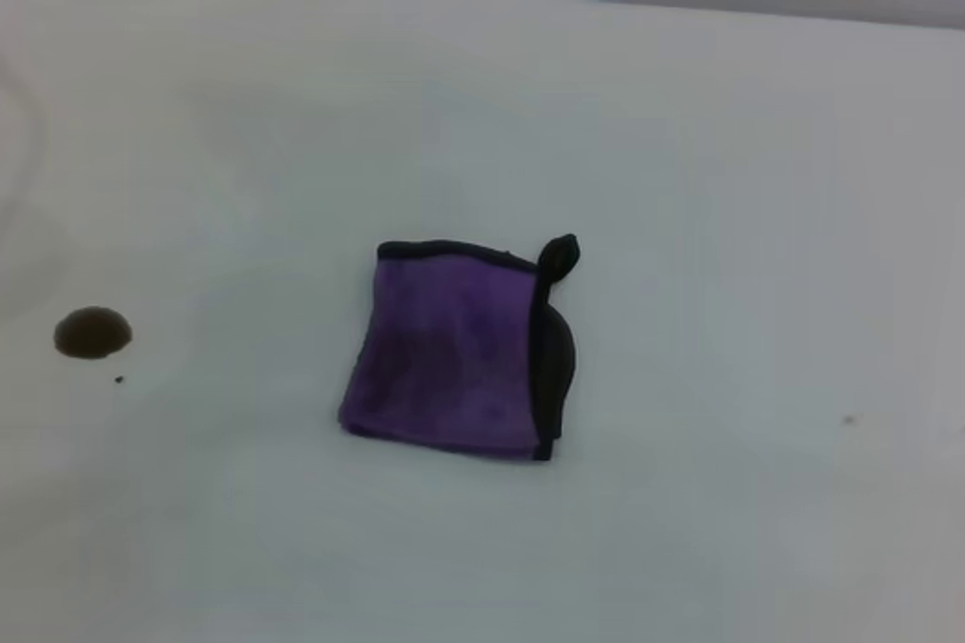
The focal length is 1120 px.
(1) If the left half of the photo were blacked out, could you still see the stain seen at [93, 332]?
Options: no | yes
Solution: no
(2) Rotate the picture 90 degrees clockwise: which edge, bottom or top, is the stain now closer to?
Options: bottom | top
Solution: top
